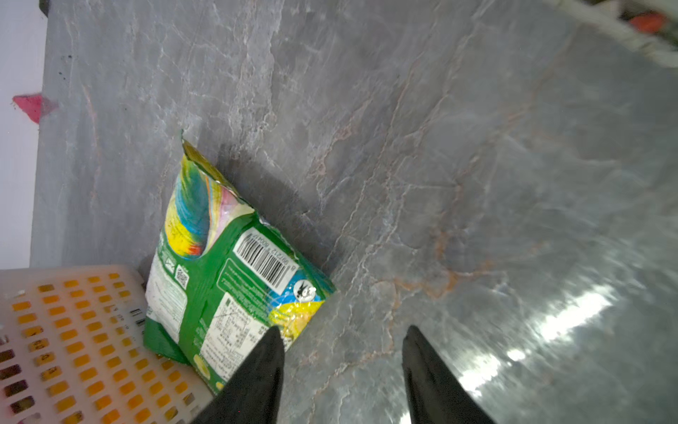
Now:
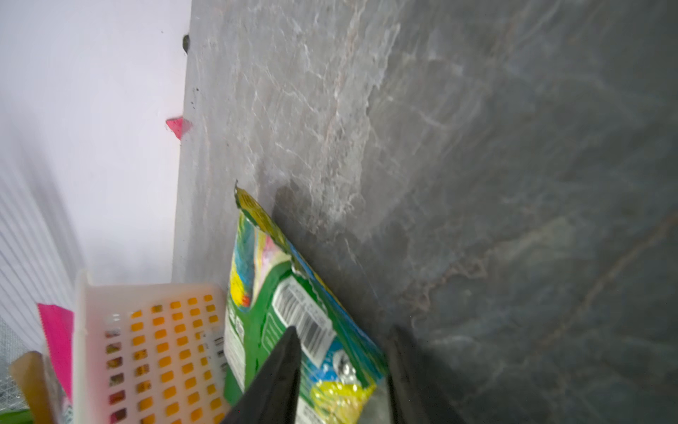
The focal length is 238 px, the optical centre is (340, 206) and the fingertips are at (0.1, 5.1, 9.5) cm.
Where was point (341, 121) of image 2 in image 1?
[251, 60]
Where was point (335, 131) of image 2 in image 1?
[248, 69]
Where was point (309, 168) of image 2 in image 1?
[226, 105]
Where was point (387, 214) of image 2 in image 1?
[292, 119]
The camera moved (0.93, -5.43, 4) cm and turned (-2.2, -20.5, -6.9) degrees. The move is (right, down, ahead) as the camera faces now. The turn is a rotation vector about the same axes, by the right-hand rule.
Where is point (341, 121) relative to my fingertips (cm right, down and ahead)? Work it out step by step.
Match in image 1: (251, 60)
Lens distortion: small, but non-square pixels can throw off triangulation
Depth ≈ 10.8 cm
Right of the camera ≈ 0.1 cm
Down from the camera ≈ -3.6 cm
From the fingertips = (right, down, depth) − fingertips = (0.1, -3.6, 10.8) − (0.1, 5.1, 9.5) = (0.0, -8.7, 1.3) cm
If I closed now, would that point be between the fingertips? no
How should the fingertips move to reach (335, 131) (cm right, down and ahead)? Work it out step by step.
Match in image 1: (248, 69)
Lens distortion: small, but non-square pixels can throw off triangulation
Depth ≈ 11.1 cm
Right of the camera ≈ -0.2 cm
Down from the camera ≈ -3.3 cm
From the fingertips = (right, down, depth) − fingertips = (-0.2, -3.3, 11.1) − (0.1, 5.1, 9.5) = (-0.3, -8.4, 1.6) cm
If I closed now, would that point be between the fingertips? no
